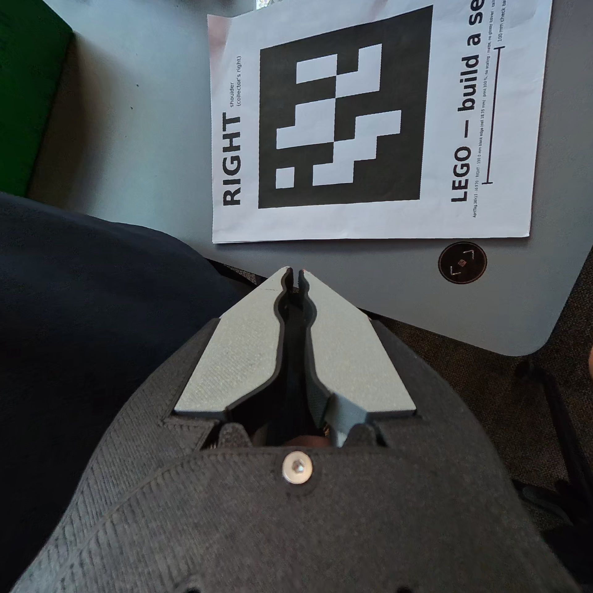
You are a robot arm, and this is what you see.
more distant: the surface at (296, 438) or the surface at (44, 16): The surface at (44, 16).
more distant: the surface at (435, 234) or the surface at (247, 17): The surface at (247, 17).
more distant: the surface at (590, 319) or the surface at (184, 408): The surface at (590, 319).
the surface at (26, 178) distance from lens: 34 cm.
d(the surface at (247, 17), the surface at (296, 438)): 38 cm.
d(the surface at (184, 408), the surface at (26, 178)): 48 cm.
